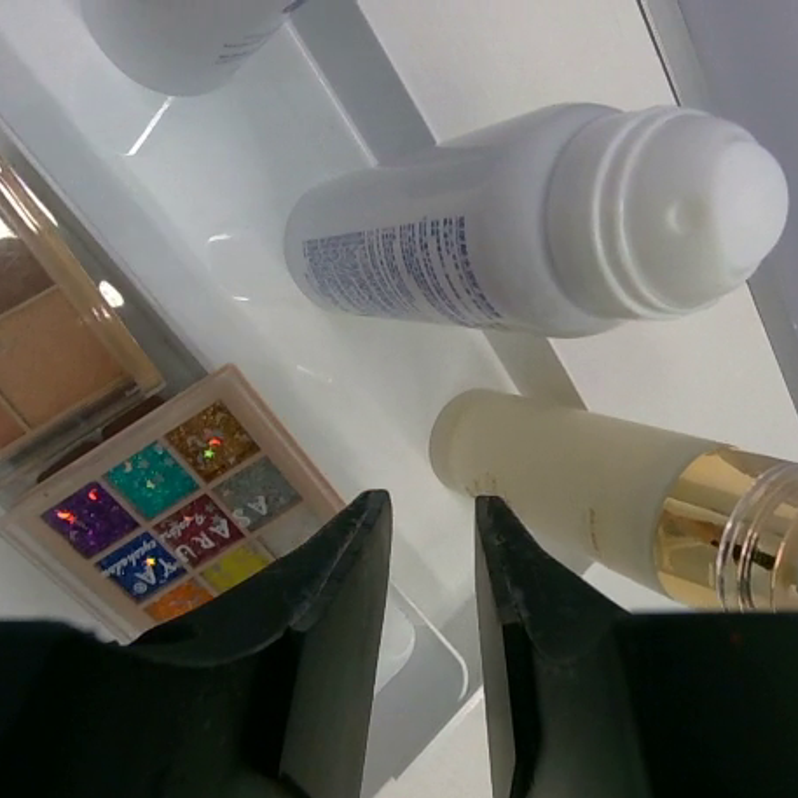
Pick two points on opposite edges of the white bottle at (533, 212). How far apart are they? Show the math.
Actual size ≈ 4.1 cm
Opposite edges: (514, 119), (560, 338)
Size in the image = √((560 − 514)² + (338 − 119)²) = 224 px
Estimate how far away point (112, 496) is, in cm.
17.5
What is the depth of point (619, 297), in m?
0.109
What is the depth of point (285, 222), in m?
0.214
